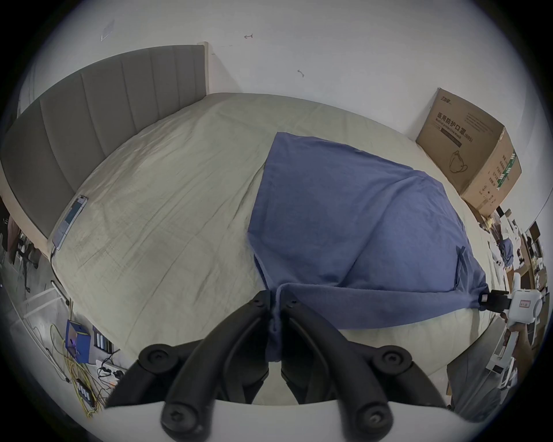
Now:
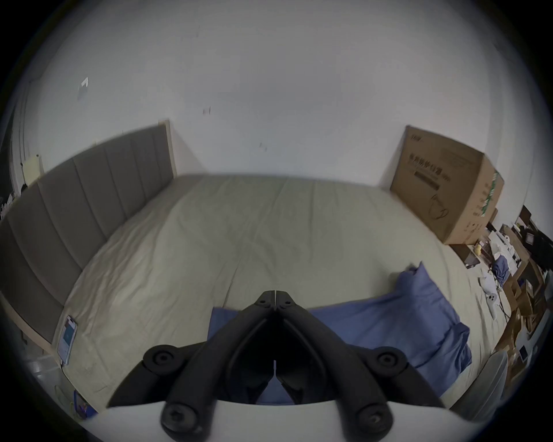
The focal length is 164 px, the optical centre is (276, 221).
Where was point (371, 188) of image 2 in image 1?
[398, 133]
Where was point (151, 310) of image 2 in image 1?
[185, 161]
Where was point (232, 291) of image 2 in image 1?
[276, 149]
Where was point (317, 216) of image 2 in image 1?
[350, 128]
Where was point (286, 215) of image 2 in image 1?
[322, 121]
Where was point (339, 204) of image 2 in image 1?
[369, 129]
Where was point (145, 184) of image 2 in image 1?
[181, 92]
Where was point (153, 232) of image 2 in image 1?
[191, 119]
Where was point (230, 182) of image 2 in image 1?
[265, 97]
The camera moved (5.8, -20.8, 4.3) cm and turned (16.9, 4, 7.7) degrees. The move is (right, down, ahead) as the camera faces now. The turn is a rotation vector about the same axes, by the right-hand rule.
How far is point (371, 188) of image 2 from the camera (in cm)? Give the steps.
In image 1: (398, 133)
Lens distortion: too large to triangulate
Depth by eye ≈ 95.0 cm
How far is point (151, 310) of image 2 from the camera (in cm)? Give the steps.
In image 1: (185, 161)
Lens distortion: too large to triangulate
Depth by eye ≈ 26.0 cm
